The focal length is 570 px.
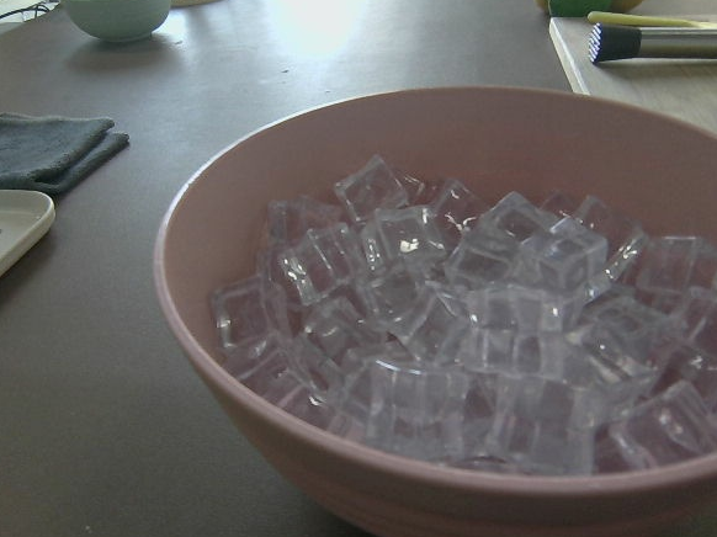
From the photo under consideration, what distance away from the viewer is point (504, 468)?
0.160 meters

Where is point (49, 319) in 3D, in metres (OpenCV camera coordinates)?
(-0.160, 0.027, 0.294)

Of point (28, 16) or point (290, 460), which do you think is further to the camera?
point (28, 16)

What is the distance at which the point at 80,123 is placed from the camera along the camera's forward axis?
469 millimetres

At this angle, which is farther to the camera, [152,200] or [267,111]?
[267,111]

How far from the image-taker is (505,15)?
0.697 meters

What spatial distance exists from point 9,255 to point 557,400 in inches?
12.01

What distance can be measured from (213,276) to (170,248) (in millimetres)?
29

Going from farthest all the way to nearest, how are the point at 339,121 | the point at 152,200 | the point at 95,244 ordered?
the point at 152,200
the point at 95,244
the point at 339,121

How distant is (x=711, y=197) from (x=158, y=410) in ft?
0.757

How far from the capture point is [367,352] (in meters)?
0.196

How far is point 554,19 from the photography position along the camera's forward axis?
0.622m

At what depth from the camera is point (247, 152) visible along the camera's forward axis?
0.234 meters

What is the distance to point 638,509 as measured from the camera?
0.113m

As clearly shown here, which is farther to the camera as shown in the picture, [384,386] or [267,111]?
[267,111]

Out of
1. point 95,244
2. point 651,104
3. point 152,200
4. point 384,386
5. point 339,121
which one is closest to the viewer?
point 384,386

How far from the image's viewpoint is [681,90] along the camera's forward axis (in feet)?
1.462

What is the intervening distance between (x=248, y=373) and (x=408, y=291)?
0.222 ft

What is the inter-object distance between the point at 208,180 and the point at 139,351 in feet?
0.342

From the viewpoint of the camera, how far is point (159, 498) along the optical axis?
211 mm

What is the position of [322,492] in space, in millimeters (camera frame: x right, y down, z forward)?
(-9, 54, 140)

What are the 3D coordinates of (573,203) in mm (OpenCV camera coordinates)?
(92, -28, 246)

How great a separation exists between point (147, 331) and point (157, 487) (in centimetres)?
9.0
